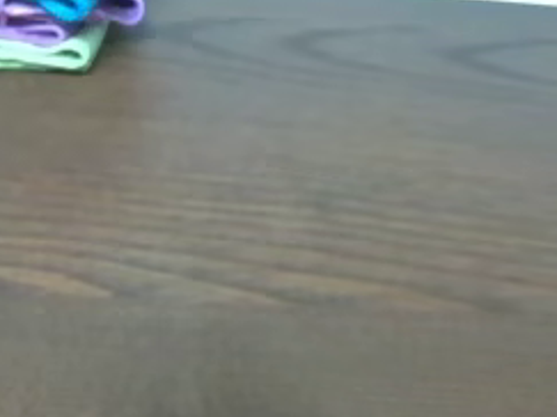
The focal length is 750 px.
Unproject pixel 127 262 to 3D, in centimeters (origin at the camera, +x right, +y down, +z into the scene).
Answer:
(-6.8, 2.5, 33.5)

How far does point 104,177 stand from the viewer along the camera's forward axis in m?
0.384

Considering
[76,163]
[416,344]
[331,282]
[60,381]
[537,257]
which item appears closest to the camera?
[60,381]

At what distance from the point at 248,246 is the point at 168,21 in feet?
0.796

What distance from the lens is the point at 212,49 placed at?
0.505m

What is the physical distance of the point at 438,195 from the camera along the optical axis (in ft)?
1.303

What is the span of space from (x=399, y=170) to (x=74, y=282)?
18.8 cm

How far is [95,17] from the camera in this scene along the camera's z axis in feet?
1.524

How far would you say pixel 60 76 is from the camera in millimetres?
461

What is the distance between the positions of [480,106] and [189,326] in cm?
26.2

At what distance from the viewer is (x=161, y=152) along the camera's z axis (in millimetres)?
406

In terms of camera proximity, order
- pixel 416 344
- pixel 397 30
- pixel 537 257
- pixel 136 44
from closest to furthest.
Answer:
pixel 416 344
pixel 537 257
pixel 136 44
pixel 397 30

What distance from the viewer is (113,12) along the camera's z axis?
0.469 meters

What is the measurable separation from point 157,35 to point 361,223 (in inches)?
8.87

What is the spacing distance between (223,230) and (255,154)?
6.7cm

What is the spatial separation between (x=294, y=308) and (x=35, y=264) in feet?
0.382

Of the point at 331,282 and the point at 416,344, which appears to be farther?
the point at 331,282

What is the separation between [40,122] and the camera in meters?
0.420

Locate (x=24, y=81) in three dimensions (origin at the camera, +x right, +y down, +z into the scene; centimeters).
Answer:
(-15.2, -7.5, 45.2)

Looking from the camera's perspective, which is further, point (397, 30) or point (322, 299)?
point (397, 30)

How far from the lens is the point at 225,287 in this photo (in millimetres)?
329

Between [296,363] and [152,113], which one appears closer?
[296,363]

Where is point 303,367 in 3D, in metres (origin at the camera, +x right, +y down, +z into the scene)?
(0.010, 0.064, 0.295)
